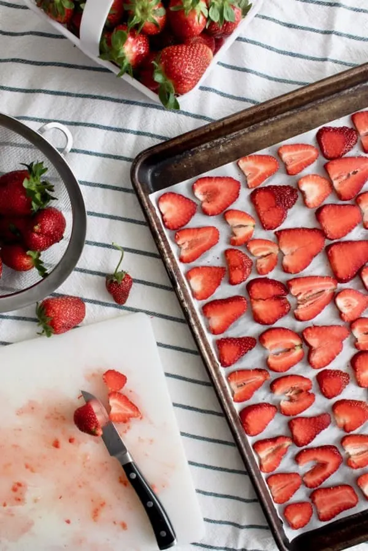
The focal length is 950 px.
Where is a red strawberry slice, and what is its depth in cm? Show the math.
Location: (216, 193)
Edges: (196, 197), (240, 188)
Size in the image = sqrt((240 - 196)^2 + (197 - 188)^2) = 45 px
True size ≈ 4.6 cm
Depth = focal length * true size / size in the image = 950 * 4.6 / 45 = 97.1 cm
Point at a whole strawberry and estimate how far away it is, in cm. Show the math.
Location: (119, 282)
Edges: (118, 245), (119, 303)
Size in the image = sqrt((119 - 118)^2 + (303 - 245)^2) = 58 px
True size ≈ 6.1 cm
Depth = focal length * true size / size in the image = 950 * 6.1 / 58 = 99.9 cm
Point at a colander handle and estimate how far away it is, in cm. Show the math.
Location: (62, 130)
Edges: (46, 123), (72, 146)
Size in the image = sqrt((72 - 46)^2 + (146 - 123)^2) = 35 px
True size ≈ 3.5 cm
Depth = focal length * true size / size in the image = 950 * 3.5 / 35 = 95.0 cm
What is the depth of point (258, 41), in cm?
101.0
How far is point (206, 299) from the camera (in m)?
1.004
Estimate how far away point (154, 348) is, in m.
1.014
